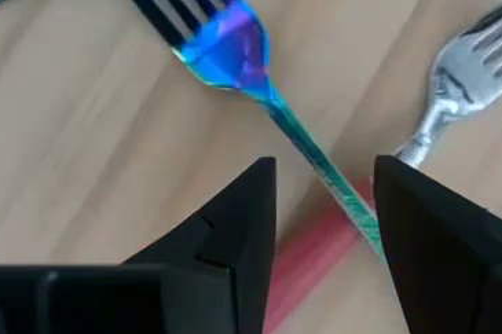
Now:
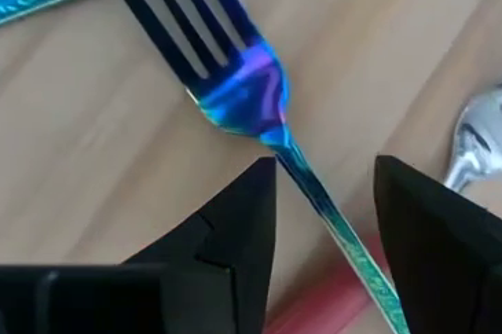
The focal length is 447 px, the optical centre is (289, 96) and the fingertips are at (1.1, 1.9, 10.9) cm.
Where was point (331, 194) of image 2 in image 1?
[319, 143]
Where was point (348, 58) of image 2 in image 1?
[325, 11]
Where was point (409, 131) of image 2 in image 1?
[389, 73]
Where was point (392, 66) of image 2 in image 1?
[367, 16]
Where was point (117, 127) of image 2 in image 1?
[112, 94]
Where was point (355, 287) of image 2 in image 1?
[344, 225]
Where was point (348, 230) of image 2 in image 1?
[335, 173]
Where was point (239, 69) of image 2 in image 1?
[222, 29]
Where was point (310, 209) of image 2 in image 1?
[301, 157]
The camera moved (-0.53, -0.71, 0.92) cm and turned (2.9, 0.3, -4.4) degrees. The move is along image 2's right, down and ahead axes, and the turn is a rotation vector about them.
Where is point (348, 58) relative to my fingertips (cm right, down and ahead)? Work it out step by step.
Match in image 1: (325, 11)
Lens distortion: small
With the camera's turn undone = (325, 11) rotated by (-2.9, -0.3, 4.4) degrees = (328, 37)
Disparity in y = 37 - 58 = -21 px
Pixels from centre = 37 - 96 = -59 px
Depth = (focal length * move down - pixels from centre * move ahead) / disparity = (447 * (-0.71) - (-59) * 0.92) / (-21) = (-317.37 - (-54.28)) / (-21) = -263.09 / (-21) = 12.5 cm
Right of the camera = (x - centre x) * depth / focal length = (348 - 289) * 12.5 / 447 = 1.6 cm
Down from the camera = (y - centre y) * depth / focal length = (58 - 96) * 12.5 / 447 = -1.1 cm
Offset = (right, down, depth) - fingertips = (1.6, -1.1, 12.5) - (1.1, 1.9, 10.9) = (0.5, -3.0, 1.6) cm
Between the fingers? no
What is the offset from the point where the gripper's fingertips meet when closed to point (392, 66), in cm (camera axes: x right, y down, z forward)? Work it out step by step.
Match in image 1: (367, 16)
Lens distortion: small
With the camera's turn undone = (367, 16) rotated by (-2.9, -0.3, 4.4) degrees = (369, 45)
Disparity in x = 369 - 392 = -23 px
Pixels from centre = 369 - 289 = 80 px
Depth = (focal length * move right - pixels from centre * move ahead) / disparity = (447 * (-0.53) - 80 * 0.92) / (-23) = (-236.91 - 73.6) / (-23) = -310.51 / (-23) = 13.5 cm
Right of the camera = (x - centre x) * depth / focal length = (392 - 289) * 13.5 / 447 = 3.1 cm
Down from the camera = (y - centre y) * depth / focal length = (66 - 96) * 13.5 / 447 = -0.9 cm
Offset = (right, down, depth) - fingertips = (3.1, -0.9, 13.5) - (1.1, 1.9, 10.9) = (2.0, -2.8, 2.6) cm
Between the fingers? no
